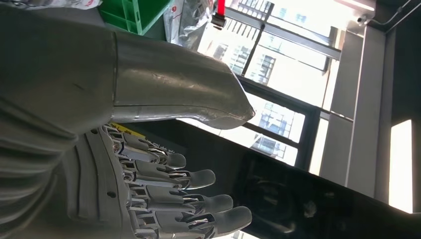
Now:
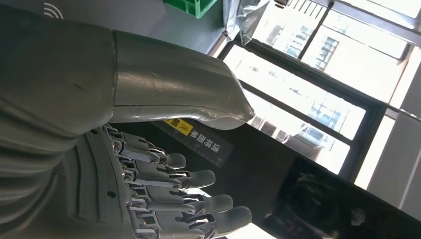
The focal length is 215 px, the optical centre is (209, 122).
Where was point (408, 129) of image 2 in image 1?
[339, 128]
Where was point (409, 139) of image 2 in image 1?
[342, 135]
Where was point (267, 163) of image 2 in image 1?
[220, 161]
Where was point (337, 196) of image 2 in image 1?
[283, 180]
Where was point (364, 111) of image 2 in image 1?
[304, 116]
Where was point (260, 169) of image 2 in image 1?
[214, 168]
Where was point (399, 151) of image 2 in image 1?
[337, 147]
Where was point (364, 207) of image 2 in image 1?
[305, 185]
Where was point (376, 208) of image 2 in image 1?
[314, 184]
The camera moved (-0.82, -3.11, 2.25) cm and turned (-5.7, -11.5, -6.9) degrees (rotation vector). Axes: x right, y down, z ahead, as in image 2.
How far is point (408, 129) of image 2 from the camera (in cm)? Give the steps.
Same point in image 1: (339, 128)
Lens distortion: small
Corrected for the turn = (339, 128) rotated by (5.7, 11.5, 6.9) degrees = (406, 127)
Shift in x = 406 - 408 = -2 px, too small to triangulate
Estimated depth: about 247.1 cm
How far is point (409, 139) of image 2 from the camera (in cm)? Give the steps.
Same point in image 1: (342, 135)
Lens distortion: small
Corrected for the turn = (342, 135) rotated by (5.7, 11.5, 6.9) degrees = (408, 135)
Shift in y = 135 - 139 = -4 px, too small to triangulate
Estimated depth: about 243.7 cm
